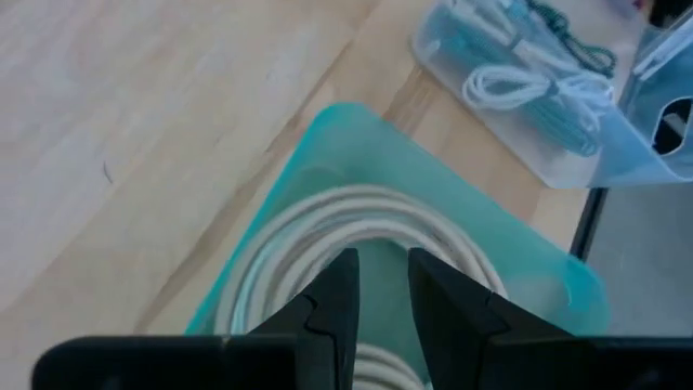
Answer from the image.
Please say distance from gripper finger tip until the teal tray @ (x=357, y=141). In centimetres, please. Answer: 13.1
